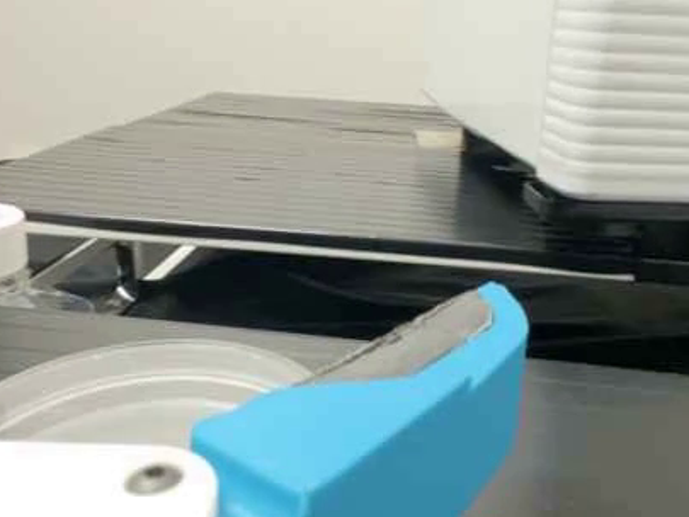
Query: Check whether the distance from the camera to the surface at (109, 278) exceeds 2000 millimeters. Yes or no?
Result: no
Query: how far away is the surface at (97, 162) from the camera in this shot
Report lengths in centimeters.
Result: 55.7 centimeters
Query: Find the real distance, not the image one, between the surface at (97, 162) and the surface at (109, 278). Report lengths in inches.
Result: 8.1 inches
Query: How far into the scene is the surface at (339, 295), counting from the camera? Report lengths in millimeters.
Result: 764 millimeters
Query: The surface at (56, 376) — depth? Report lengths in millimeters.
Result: 215 millimeters
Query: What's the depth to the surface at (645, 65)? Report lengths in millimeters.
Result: 293 millimeters
